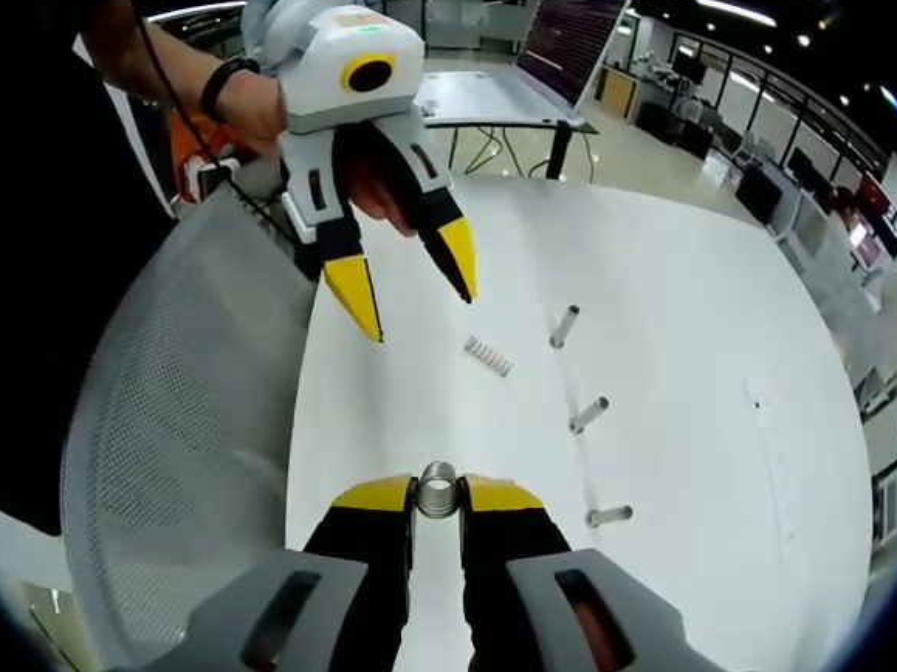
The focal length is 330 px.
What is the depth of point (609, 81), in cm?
319.2
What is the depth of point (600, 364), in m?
0.32
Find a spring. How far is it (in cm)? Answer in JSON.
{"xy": [477, 350], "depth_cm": 32.2}
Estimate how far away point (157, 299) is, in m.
0.20
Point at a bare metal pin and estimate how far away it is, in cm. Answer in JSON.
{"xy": [558, 339], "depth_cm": 31.9}
